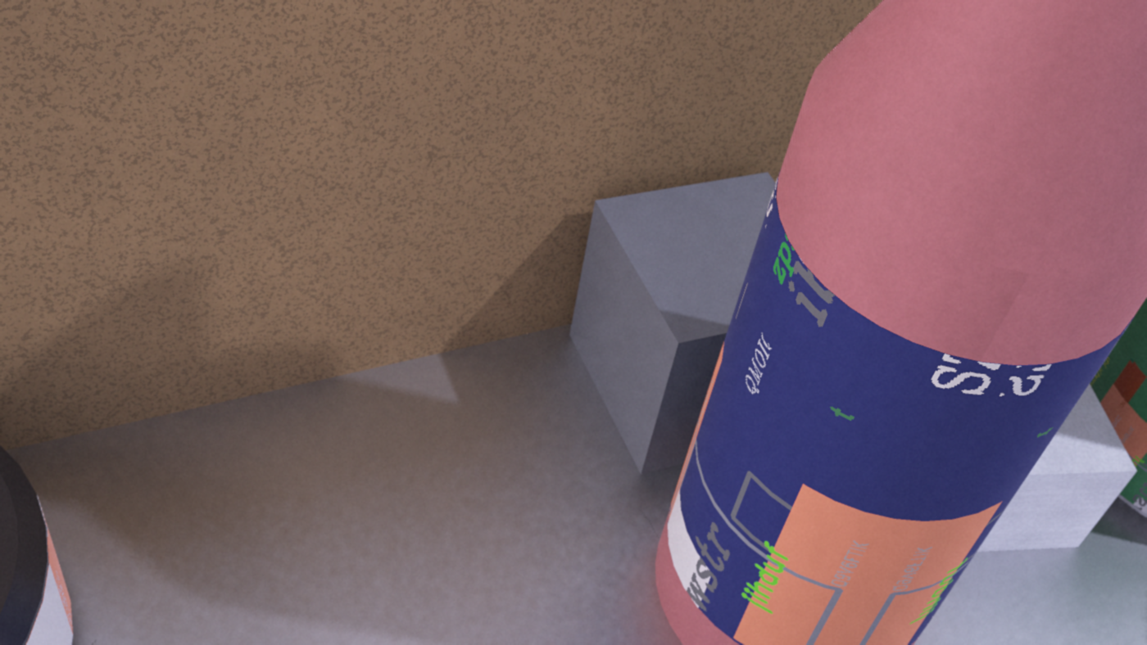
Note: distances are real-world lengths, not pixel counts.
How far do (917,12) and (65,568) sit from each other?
19.2 centimetres

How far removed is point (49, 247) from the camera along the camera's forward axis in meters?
0.229

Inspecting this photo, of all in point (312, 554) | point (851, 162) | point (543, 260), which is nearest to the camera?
point (851, 162)

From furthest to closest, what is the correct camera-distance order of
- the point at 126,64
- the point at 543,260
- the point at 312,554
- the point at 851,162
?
the point at 543,260 > the point at 312,554 > the point at 126,64 > the point at 851,162

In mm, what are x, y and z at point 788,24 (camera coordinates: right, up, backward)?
(47, 64, -265)

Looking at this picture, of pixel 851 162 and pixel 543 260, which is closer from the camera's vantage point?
pixel 851 162

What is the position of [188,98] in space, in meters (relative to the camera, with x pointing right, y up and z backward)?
(-0.069, 0.040, -0.218)

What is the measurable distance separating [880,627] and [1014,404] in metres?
0.064

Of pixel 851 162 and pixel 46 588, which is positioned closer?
pixel 851 162

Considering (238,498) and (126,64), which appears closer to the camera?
(126,64)

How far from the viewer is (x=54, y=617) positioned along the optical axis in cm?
21.6

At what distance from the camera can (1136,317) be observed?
0.900 feet

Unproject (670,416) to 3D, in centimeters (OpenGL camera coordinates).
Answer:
(2.1, -2.0, -26.7)

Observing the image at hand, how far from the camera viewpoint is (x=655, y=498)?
27.6 centimetres

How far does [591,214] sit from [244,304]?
0.080m

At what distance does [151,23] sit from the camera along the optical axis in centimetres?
20.5

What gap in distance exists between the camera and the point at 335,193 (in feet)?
0.813

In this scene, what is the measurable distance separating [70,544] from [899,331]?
0.567 ft

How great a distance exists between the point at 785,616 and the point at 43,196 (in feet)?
0.507

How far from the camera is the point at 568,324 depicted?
0.310m

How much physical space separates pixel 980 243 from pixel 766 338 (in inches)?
1.75

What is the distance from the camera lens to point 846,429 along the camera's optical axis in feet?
0.615

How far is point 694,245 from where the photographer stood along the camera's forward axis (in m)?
0.269
